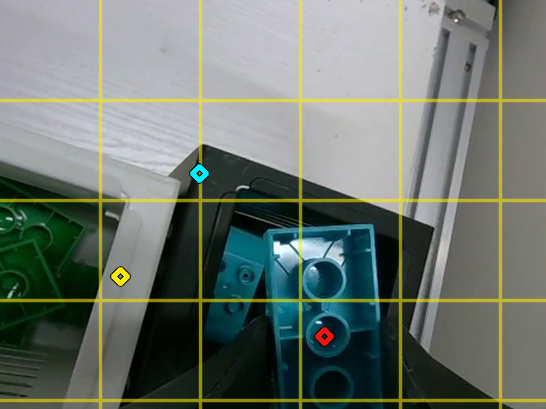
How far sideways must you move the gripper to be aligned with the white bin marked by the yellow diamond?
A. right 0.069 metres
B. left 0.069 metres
B
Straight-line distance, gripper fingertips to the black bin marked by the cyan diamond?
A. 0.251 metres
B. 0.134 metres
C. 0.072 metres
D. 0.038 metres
C
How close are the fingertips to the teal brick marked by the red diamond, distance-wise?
0.010 metres.
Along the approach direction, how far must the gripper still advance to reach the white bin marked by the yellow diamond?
0.017 metres.
